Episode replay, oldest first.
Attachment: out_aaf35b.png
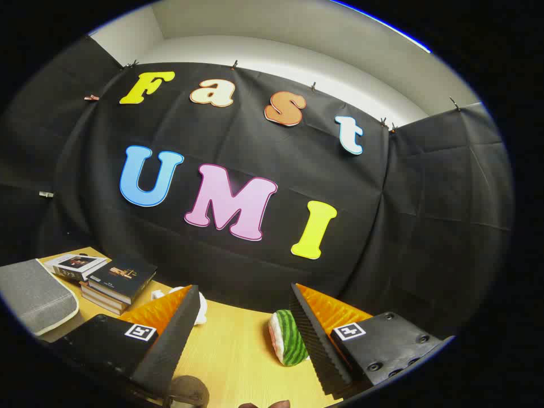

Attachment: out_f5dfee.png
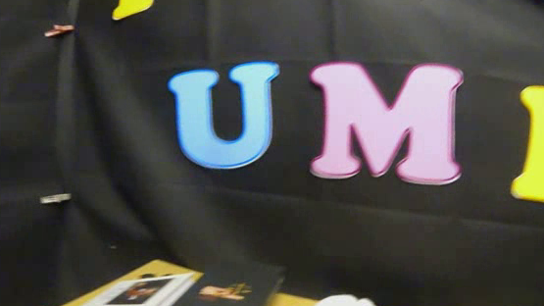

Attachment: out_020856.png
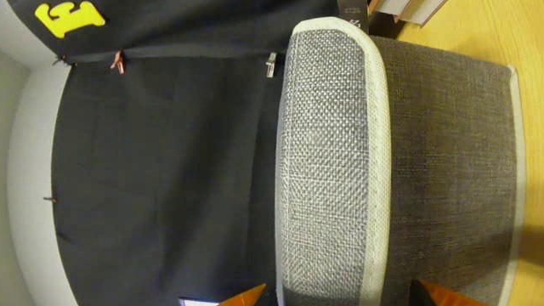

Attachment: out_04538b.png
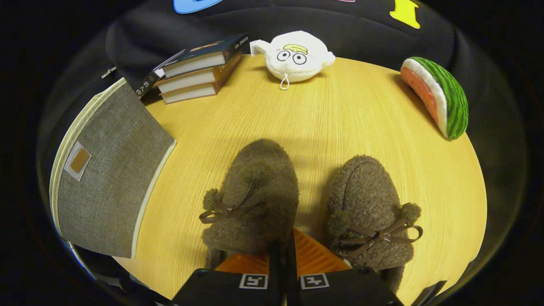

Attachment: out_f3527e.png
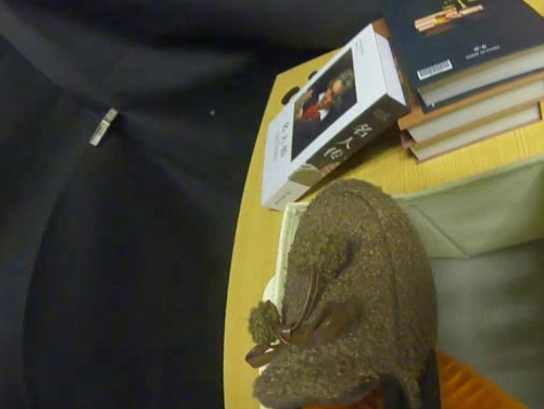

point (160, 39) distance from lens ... 741 mm
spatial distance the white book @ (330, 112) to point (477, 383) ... 403 mm
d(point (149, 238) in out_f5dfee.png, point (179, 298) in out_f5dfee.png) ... 539 mm
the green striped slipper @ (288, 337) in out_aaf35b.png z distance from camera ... 374 mm
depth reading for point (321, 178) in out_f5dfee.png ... 791 mm
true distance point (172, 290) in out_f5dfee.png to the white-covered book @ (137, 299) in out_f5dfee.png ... 78 mm
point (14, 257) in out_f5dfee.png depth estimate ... 801 mm
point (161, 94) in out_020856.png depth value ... 1103 mm
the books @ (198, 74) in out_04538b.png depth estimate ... 299 mm
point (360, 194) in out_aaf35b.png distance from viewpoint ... 943 mm
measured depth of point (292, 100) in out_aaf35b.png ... 872 mm
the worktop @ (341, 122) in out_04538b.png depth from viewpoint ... 262 mm
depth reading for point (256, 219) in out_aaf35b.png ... 820 mm
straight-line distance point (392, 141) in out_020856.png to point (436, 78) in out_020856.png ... 54 mm
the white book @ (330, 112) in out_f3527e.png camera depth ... 439 mm
